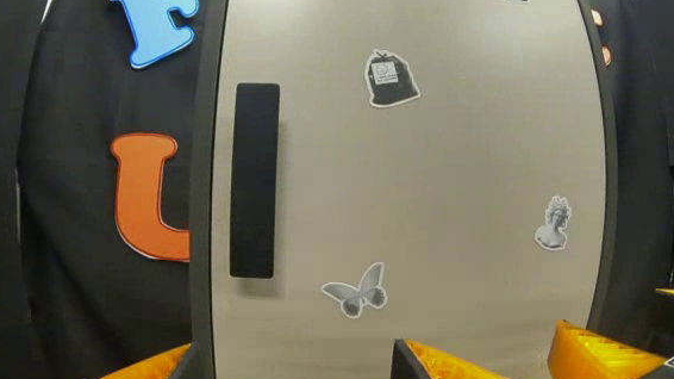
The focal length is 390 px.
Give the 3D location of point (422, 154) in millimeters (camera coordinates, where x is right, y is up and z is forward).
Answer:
(64, 30, 276)

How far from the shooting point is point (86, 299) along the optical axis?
0.661 m

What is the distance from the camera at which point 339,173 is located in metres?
0.269

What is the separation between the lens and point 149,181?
2.268ft

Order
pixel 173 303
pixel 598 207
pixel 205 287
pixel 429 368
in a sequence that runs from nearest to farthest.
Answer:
pixel 429 368
pixel 205 287
pixel 598 207
pixel 173 303

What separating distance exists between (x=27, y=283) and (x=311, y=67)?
2.753 ft

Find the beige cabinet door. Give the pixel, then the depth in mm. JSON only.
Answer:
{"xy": [409, 224], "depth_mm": 274}

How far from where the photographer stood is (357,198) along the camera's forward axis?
0.270m

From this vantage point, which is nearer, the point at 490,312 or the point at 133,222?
the point at 490,312

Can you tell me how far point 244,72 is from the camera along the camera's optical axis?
261 millimetres

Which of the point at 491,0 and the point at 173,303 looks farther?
the point at 173,303

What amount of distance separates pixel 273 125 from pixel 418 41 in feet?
0.474

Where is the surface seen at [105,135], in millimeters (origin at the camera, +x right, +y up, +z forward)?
(-496, 131, 692)

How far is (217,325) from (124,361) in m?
0.653

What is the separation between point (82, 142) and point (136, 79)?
7.83 inches

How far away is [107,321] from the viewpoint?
664mm

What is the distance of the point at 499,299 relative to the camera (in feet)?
0.928

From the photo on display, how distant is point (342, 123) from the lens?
27.0cm

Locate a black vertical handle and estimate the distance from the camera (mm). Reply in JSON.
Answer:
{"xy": [254, 179], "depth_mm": 242}
